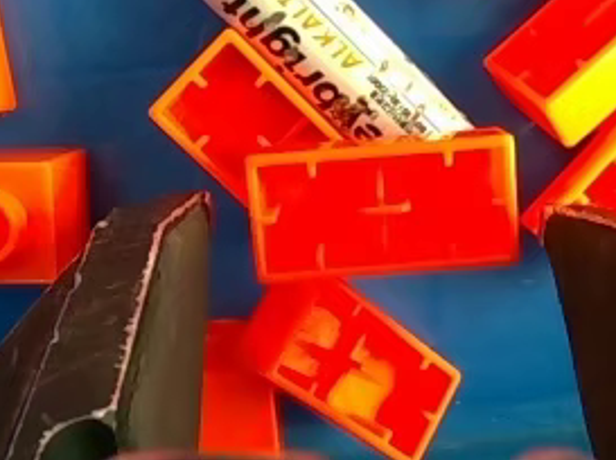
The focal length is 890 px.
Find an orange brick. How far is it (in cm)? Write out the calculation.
Position in the image: (380, 208)
Edge pixels: (251, 216), (517, 195)
Size in the image = √((517 − 251)² + (216 − 195)²) = 267 px
True size ≈ 3.4 cm
Depth = focal length × true size / size in the image = 890 × 3.4 / 267 = 11.3 cm
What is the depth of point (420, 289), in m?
0.143
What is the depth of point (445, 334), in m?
0.145
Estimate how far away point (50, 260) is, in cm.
11.5
